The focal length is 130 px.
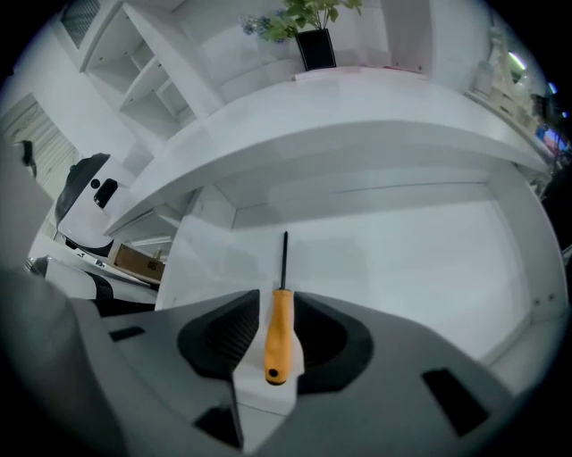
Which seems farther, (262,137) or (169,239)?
(169,239)

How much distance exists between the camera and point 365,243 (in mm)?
146

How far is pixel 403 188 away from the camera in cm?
15.7

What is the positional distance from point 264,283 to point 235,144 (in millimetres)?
154

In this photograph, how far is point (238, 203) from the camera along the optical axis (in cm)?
23.1

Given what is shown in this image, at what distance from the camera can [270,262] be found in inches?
6.93

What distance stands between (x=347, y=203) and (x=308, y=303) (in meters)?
0.15

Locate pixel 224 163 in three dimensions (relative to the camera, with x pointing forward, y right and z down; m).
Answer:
(0.076, -0.035, -0.040)

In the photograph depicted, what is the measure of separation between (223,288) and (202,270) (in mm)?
43

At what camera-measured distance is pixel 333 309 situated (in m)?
0.07

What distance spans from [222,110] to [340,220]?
1.353 ft

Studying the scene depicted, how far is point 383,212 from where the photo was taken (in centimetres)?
15.3

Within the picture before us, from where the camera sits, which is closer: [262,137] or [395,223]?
[262,137]

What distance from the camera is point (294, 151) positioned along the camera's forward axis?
0.224 ft

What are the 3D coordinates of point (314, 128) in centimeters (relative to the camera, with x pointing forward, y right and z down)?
(5.8, 1.7, -5.1)

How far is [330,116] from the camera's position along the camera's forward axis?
0.06 meters

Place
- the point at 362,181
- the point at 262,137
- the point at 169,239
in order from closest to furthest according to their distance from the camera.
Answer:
the point at 262,137
the point at 362,181
the point at 169,239
